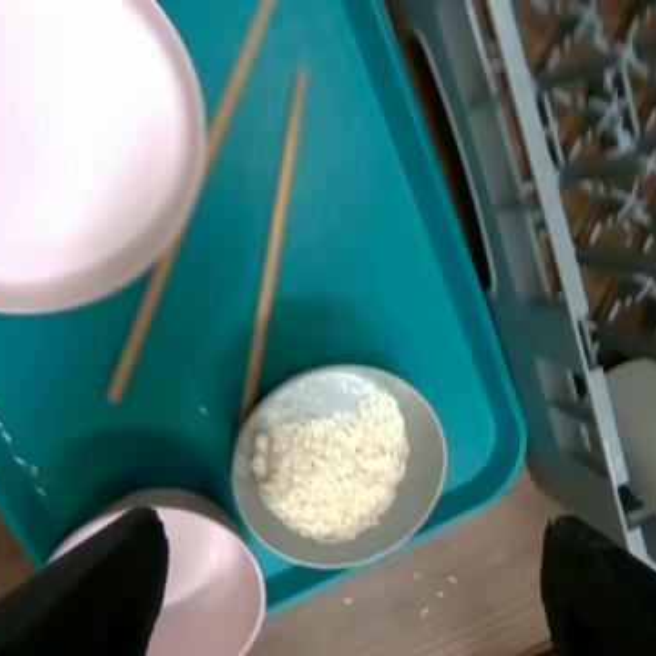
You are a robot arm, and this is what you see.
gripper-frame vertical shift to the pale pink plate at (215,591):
Down 23 cm.
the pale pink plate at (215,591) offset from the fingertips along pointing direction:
18 cm.
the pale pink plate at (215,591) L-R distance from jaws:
Left 9 cm.
